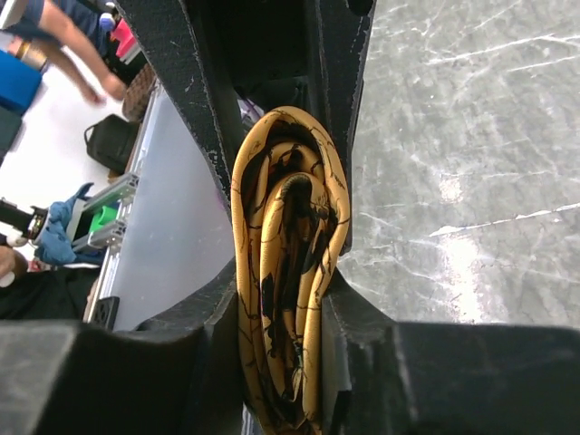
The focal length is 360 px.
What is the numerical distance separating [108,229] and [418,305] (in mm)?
715

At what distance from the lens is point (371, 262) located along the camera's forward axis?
342 mm

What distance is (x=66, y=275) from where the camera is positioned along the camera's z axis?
1.008m

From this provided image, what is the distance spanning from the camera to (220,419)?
0.275 feet

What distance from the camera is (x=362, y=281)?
1.121 feet

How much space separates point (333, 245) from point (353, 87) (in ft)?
0.150

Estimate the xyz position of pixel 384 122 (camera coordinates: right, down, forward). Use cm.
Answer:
(9.8, -10.3, 39.4)

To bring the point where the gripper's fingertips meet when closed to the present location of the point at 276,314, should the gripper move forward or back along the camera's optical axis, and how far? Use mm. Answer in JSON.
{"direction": "back", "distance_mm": 45}

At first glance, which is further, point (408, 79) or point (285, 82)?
point (408, 79)

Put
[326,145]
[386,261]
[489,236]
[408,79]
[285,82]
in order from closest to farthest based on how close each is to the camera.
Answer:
[326,145] → [285,82] → [489,236] → [386,261] → [408,79]

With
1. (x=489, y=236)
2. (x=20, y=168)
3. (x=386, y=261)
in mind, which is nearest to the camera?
(x=489, y=236)

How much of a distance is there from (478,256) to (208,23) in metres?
0.260

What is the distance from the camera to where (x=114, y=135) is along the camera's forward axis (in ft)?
6.571

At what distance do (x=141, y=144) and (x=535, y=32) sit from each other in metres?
0.820

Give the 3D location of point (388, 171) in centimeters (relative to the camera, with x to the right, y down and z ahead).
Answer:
(9.4, -4.5, 36.7)

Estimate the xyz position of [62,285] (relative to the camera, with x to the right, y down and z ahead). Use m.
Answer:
(-0.663, 0.196, 0.996)

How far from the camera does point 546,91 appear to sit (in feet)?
0.955

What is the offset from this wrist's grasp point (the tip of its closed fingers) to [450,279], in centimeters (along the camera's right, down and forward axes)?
(13.0, 3.3, 13.9)

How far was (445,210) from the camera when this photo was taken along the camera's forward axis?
312 millimetres

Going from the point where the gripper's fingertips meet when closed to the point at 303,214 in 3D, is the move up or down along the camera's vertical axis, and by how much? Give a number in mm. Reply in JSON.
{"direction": "up", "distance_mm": 19}

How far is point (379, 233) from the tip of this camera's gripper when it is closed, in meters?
0.217

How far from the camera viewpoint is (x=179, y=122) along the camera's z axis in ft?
2.541

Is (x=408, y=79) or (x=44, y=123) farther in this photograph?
(x=44, y=123)

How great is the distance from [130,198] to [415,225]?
690 millimetres

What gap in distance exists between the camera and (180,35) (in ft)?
0.305

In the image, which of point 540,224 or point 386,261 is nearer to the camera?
point 540,224

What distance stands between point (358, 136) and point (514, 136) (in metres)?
0.164
